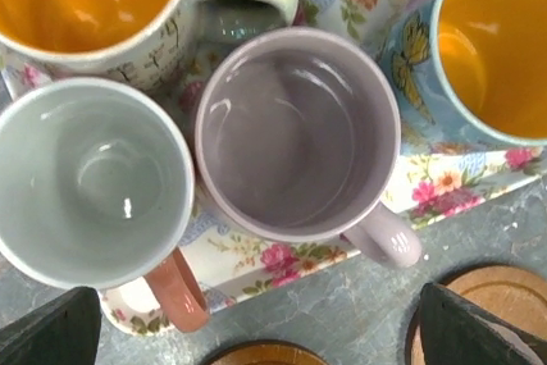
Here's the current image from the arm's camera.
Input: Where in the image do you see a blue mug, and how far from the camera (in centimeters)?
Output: (532, 35), 27.0 centimetres
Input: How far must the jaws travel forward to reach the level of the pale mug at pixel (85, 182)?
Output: about 13.0 centimetres
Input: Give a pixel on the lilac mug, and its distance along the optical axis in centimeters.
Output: (293, 131), 31.2 centimetres
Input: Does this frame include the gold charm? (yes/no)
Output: no
